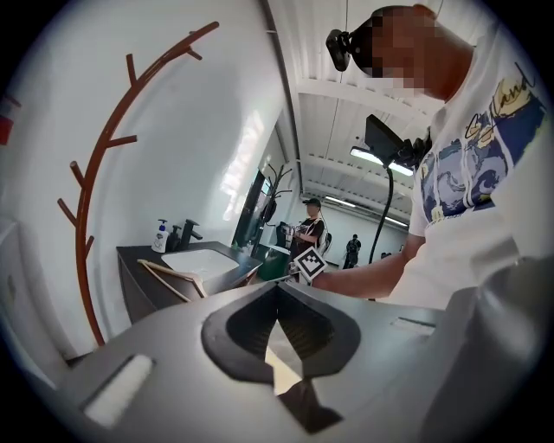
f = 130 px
Do you think pixel (341, 144) or pixel (342, 221) is closer to the camera? Answer: pixel (341, 144)
Pixel (305, 171): how much farther than pixel (207, 220)? Answer: 2.77 m
Please tell me whether pixel (305, 189) or pixel (319, 119) is farther from the camera. Answer: pixel (305, 189)
How far do you reckon pixel (305, 189) is from pixel (207, 220)? Answer: 3.77 m
How far into the scene is pixel (239, 158), counting from the camera? Answer: 1.07 m
Estimate the true distance between pixel (342, 221) and pixel (319, 119). Answer: 3.22 m
